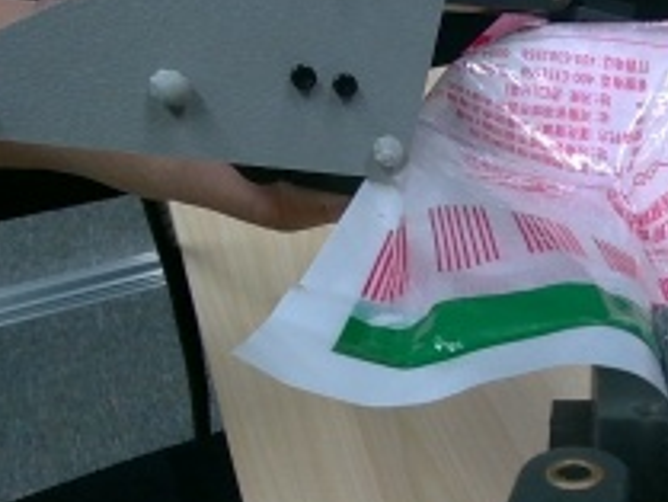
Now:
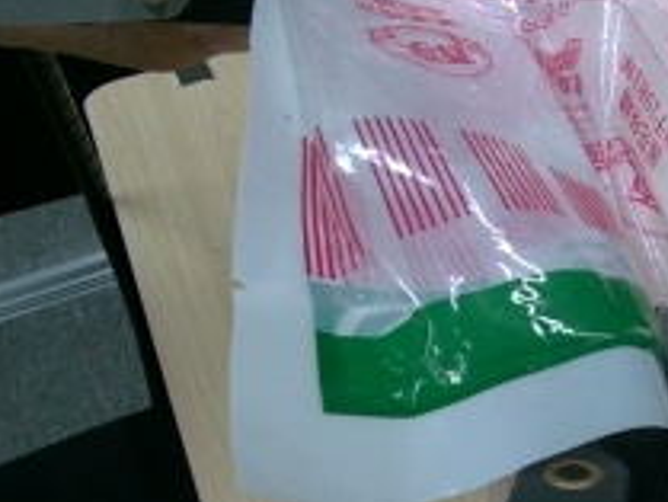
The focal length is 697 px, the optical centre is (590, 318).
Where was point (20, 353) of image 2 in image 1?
[41, 353]
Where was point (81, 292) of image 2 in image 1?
[104, 297]
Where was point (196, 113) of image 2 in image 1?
hidden
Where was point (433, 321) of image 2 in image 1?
hidden
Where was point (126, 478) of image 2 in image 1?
out of view
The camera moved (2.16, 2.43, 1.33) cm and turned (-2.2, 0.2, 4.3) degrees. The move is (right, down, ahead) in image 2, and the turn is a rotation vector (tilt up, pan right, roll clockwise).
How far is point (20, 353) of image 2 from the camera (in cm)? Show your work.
Same point in image 1: (41, 353)
Lens distortion: too large to triangulate
Depth by eye ≈ 108.9 cm
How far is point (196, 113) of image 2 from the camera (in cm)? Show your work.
Same point in image 1: hidden, so can't triangulate
Depth by eye ≈ 41.9 cm
